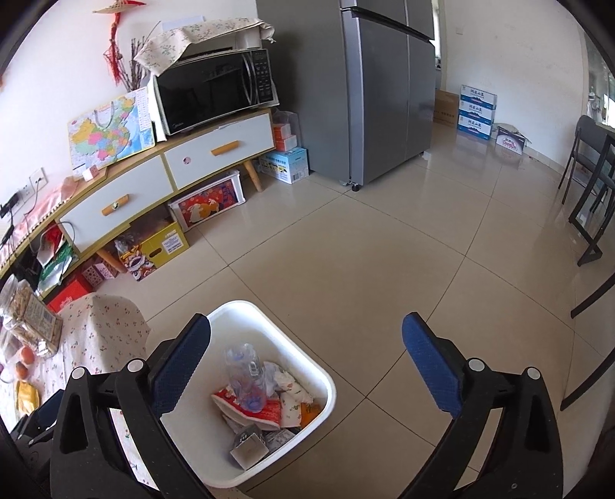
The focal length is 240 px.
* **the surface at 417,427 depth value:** 0.372 meters
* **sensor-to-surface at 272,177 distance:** 1.242 meters
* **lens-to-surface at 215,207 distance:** 1.007 meters
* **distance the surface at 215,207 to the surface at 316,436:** 0.959 meters
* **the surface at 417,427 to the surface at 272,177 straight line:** 1.252 meters
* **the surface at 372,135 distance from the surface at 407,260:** 0.544 meters
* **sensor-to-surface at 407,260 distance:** 0.733 meters
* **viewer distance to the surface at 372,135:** 0.891 meters
